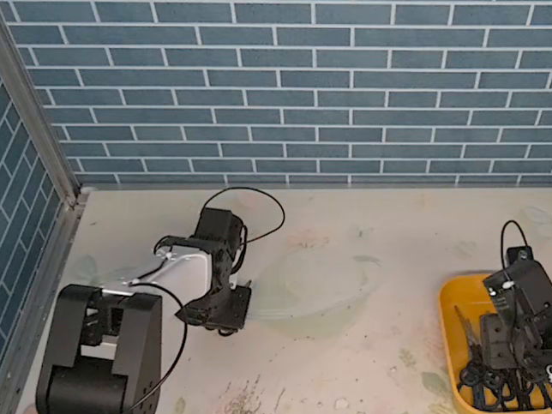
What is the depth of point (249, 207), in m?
1.209
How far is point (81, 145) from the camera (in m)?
1.202
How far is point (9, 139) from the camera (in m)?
1.073
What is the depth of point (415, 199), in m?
1.226
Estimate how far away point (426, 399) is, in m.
0.958
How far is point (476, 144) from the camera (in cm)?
119.5
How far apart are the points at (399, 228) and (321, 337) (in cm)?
27.5
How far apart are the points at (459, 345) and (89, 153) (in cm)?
78.0
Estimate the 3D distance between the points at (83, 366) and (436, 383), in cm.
56.3
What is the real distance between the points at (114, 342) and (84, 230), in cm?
64.2
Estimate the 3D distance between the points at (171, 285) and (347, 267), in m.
0.493
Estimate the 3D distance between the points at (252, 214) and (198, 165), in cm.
15.2
